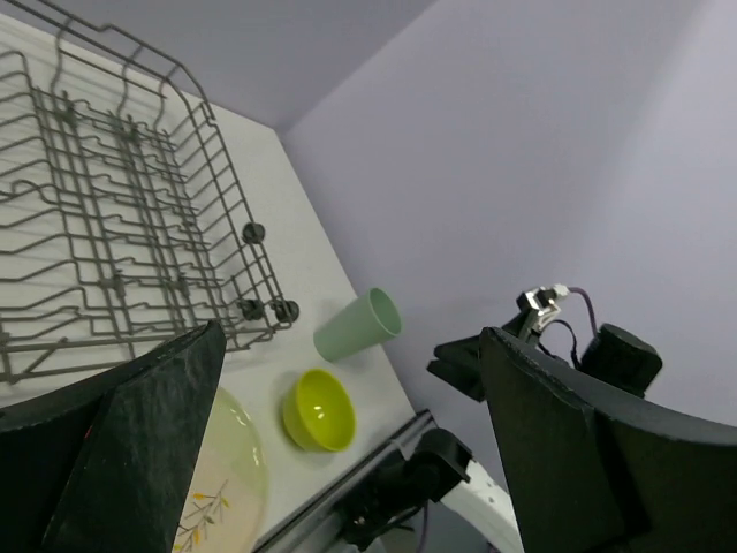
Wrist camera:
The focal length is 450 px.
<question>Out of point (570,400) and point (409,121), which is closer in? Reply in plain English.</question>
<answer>In the comparison between point (570,400) and point (409,121), the closer to the camera is point (570,400).</answer>
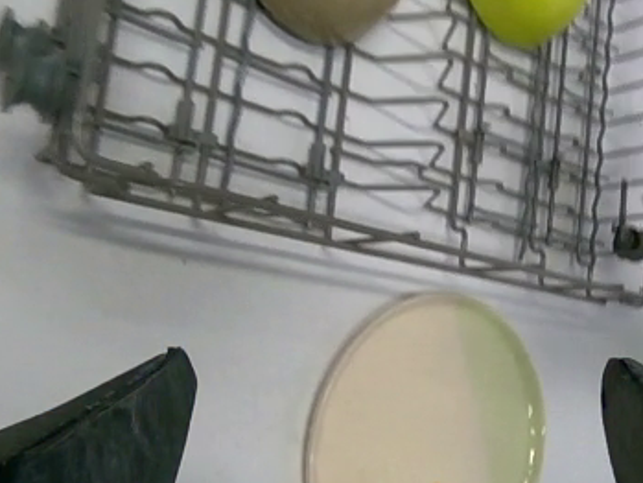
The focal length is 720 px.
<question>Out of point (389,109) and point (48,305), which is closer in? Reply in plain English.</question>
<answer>In the comparison between point (389,109) and point (48,305), the closer to the camera is point (48,305).</answer>
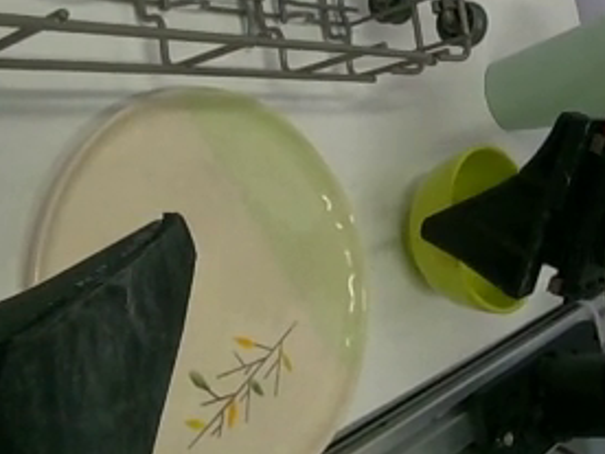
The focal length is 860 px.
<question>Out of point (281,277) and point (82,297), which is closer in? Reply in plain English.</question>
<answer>In the comparison between point (281,277) and point (82,297), the closer to the camera is point (82,297).</answer>
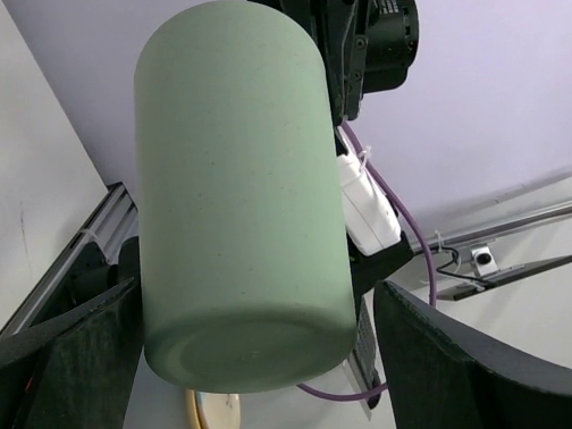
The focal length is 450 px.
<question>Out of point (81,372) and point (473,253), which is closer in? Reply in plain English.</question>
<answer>In the comparison between point (81,372) and point (473,253), the closer to the camera is point (81,372).</answer>
